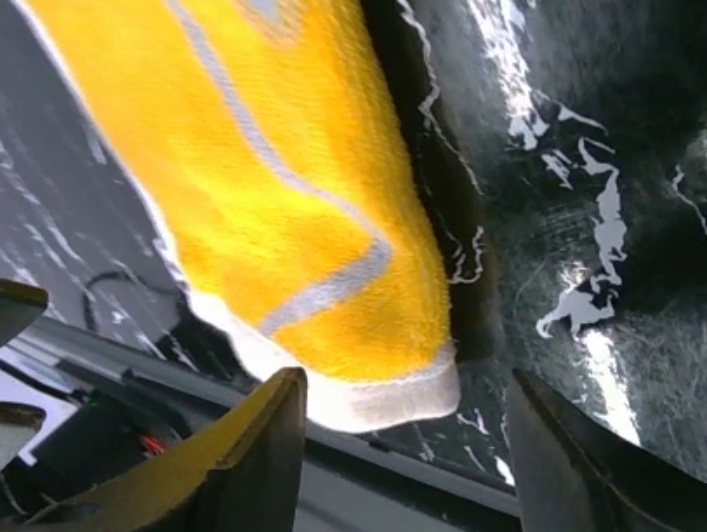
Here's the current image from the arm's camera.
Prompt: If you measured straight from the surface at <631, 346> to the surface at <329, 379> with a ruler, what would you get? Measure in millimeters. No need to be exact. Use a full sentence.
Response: distance from the surface at <631, 346> to the surface at <329, 379> is roughly 73 millimetres

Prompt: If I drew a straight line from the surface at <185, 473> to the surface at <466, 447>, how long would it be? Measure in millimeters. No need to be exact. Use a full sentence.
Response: Going straight from the surface at <185, 473> to the surface at <466, 447> covers 134 millimetres.

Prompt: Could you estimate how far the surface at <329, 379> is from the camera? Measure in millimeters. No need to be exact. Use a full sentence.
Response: Measured from the camera, the surface at <329, 379> is 169 millimetres away.

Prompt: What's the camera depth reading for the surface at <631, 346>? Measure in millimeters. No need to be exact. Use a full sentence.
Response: The photo places the surface at <631, 346> at a depth of 132 millimetres.

